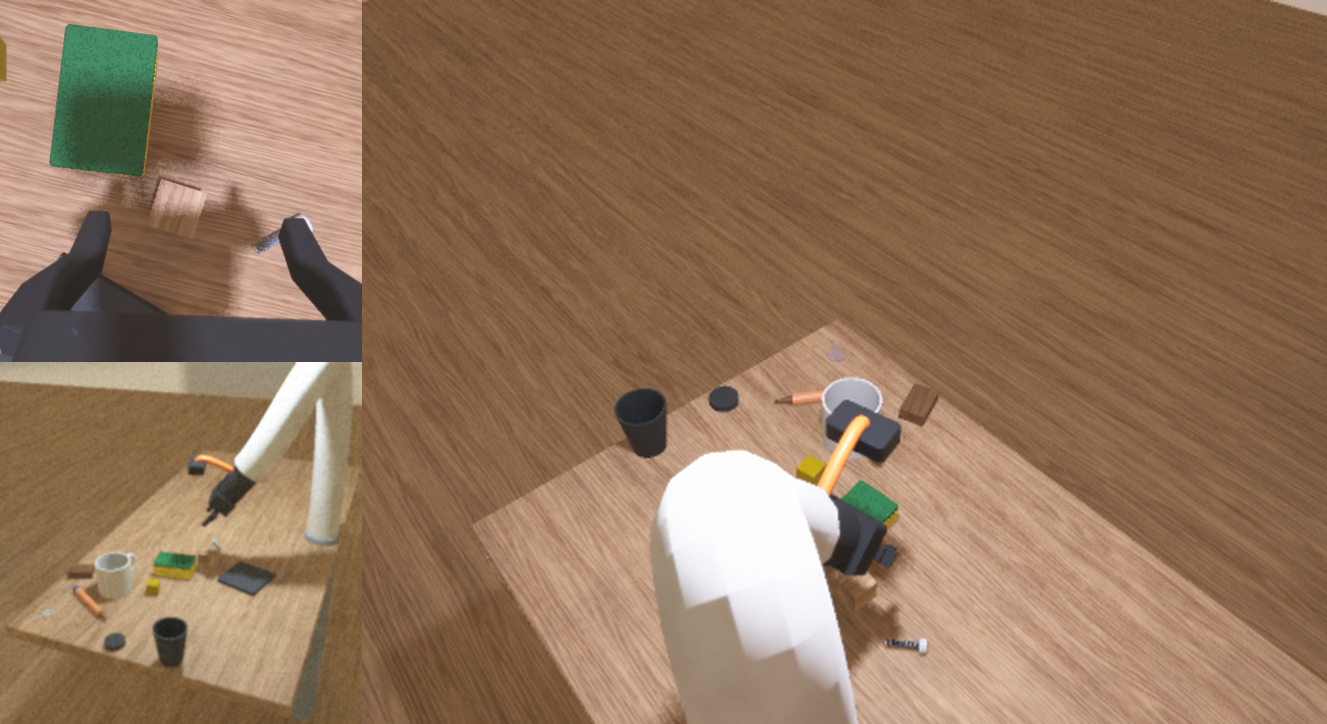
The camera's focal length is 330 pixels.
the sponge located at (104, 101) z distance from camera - 21.1 centimetres
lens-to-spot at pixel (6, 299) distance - 24.0 centimetres
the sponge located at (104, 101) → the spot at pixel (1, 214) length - 11.8 centimetres
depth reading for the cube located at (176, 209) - 21.7 centimetres
